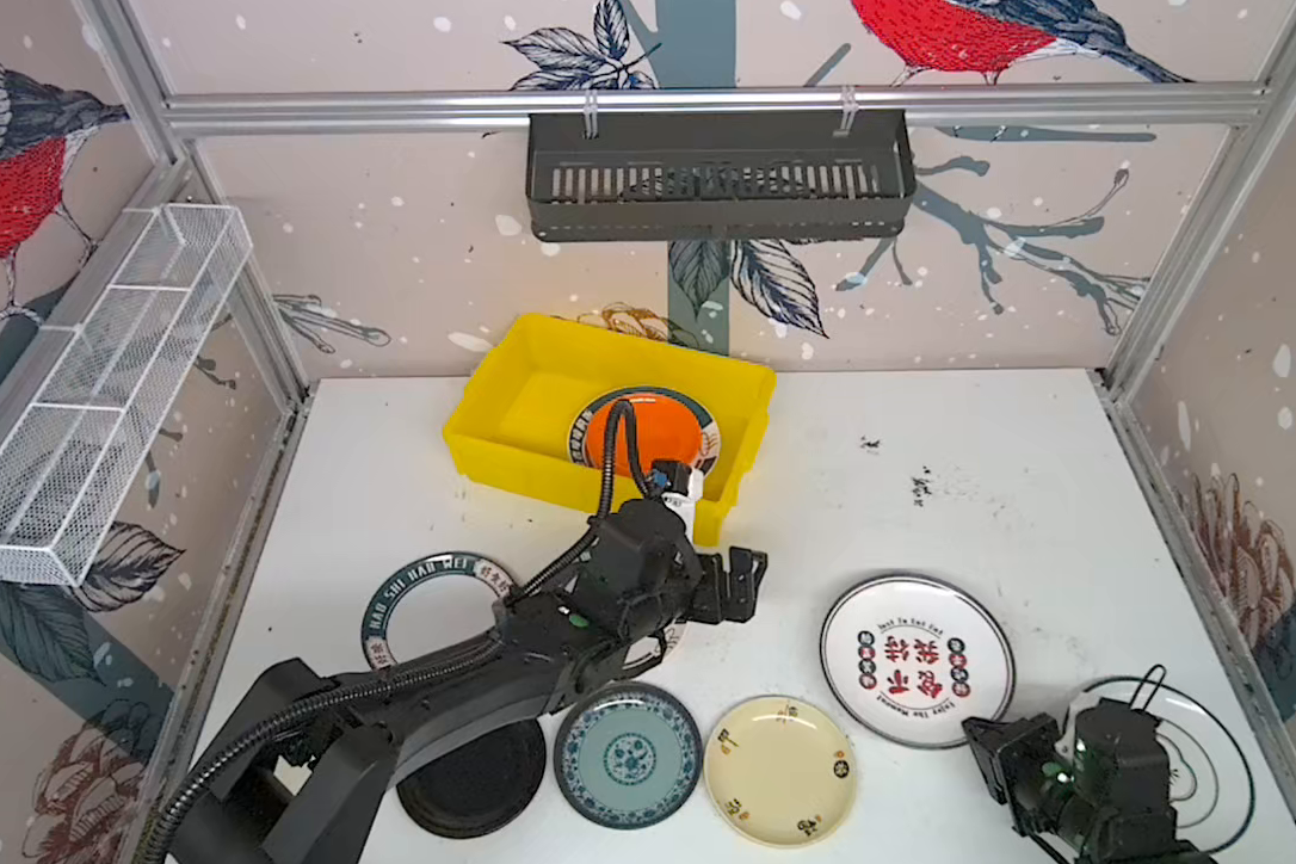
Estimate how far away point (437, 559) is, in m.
1.04
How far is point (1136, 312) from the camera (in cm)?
121.8
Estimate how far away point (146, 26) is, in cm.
90.6
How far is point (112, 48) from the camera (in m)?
0.89
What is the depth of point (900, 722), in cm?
87.2
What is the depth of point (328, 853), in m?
0.45
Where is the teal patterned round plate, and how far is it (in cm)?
(630, 753), 89.0 cm
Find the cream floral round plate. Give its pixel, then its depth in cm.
(781, 767), 88.8 cm
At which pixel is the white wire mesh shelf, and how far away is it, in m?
(106, 378), 0.823 m
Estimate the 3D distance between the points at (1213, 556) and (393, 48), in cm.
114.1
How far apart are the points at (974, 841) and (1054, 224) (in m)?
0.76
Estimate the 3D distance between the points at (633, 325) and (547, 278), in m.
0.14
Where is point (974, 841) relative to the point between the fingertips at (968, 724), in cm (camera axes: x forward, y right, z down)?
-3.5, -0.7, 10.2
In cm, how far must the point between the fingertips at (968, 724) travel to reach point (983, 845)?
11.1
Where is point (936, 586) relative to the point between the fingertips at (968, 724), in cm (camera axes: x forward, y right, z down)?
9.3, -0.3, -12.5
